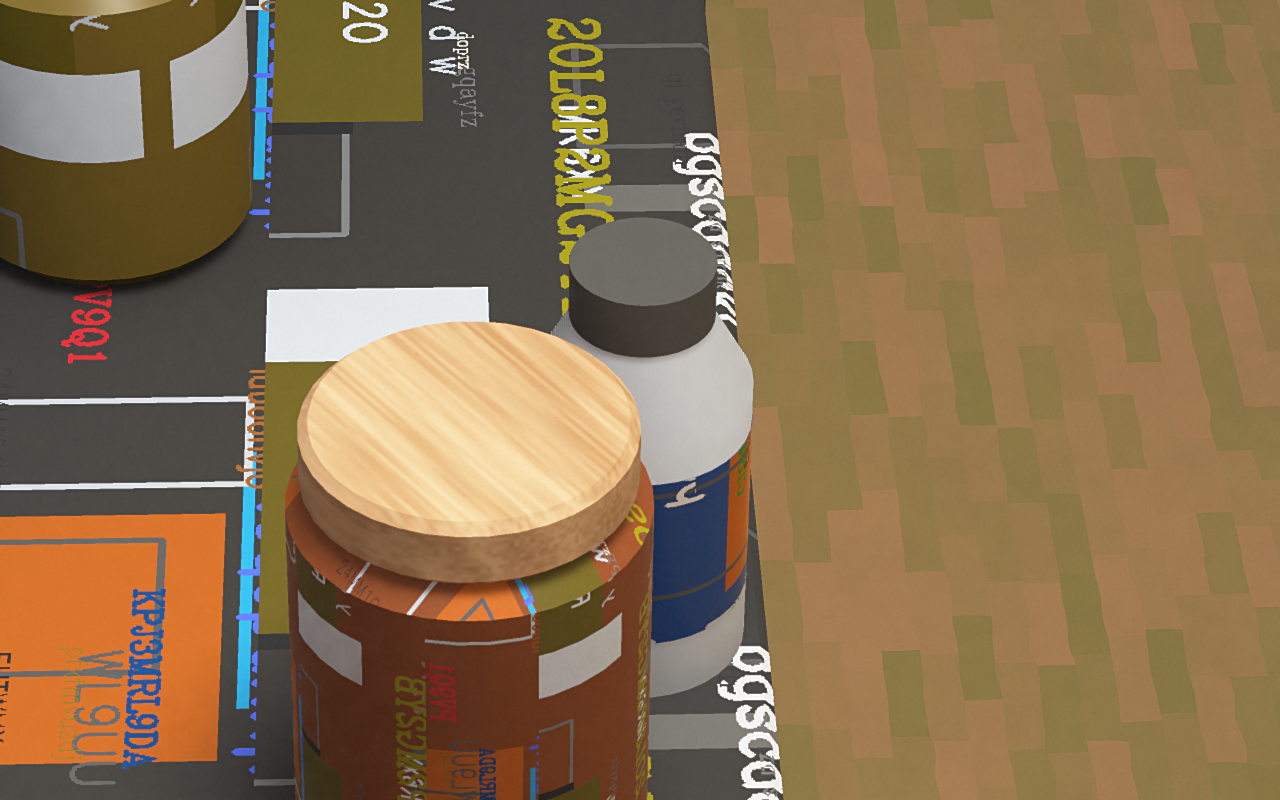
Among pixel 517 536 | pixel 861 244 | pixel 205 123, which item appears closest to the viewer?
pixel 517 536

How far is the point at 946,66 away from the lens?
2.567 metres

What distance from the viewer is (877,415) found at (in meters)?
2.330

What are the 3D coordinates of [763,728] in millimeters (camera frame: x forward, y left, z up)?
(1010, -26, -69)

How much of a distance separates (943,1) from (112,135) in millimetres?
1556

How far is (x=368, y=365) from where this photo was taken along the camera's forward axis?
36.52 inches

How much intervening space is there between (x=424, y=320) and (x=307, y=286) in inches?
1.20

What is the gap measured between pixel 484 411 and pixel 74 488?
0.180m

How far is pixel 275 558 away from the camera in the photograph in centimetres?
105.0

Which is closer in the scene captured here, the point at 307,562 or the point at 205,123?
the point at 307,562

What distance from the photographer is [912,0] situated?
2616 millimetres

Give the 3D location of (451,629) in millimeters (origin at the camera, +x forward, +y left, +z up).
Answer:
(901, 35, -43)

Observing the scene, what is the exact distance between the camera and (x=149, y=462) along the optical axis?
3.529ft

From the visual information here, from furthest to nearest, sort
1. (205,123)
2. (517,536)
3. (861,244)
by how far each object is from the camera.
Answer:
(861,244) → (205,123) → (517,536)

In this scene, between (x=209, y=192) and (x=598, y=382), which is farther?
(x=209, y=192)

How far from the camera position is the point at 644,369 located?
0.972 metres

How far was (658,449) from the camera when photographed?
3.200 feet

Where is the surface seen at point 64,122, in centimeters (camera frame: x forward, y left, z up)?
(109.1, 13.0, 6.3)

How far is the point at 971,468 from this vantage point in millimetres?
2299

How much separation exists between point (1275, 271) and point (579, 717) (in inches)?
60.80

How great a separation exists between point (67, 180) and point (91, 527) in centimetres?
9.0

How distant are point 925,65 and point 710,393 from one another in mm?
1604
